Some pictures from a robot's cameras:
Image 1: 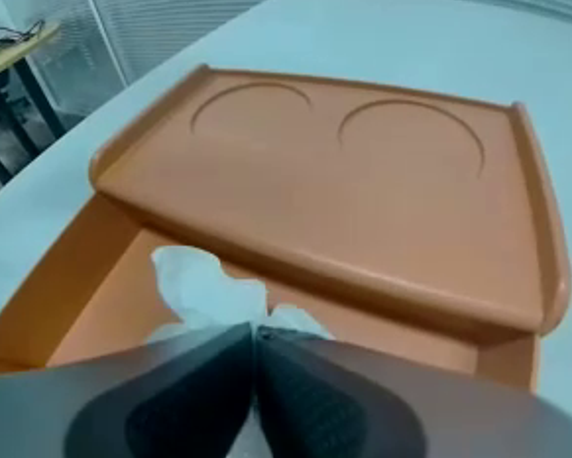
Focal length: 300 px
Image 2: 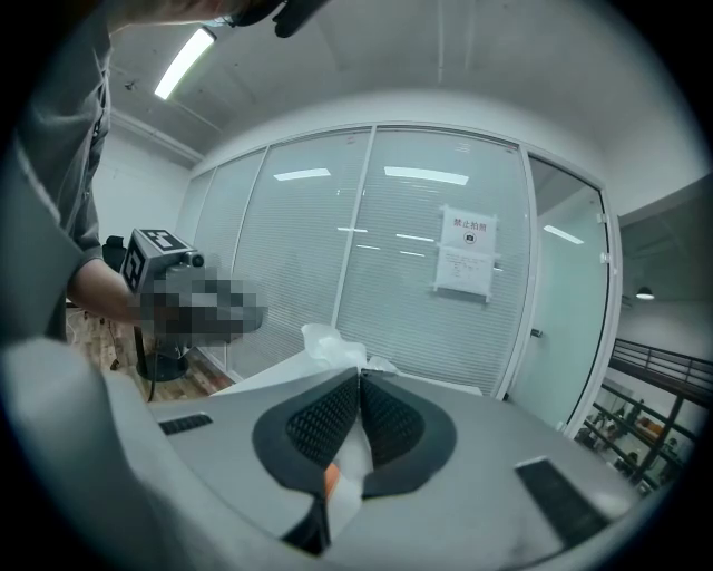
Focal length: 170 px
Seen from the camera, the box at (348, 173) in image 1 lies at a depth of 0.149m.
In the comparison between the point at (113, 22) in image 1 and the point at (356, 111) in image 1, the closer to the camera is the point at (356, 111) in image 1.
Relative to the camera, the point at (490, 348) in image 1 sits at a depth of 0.132m.
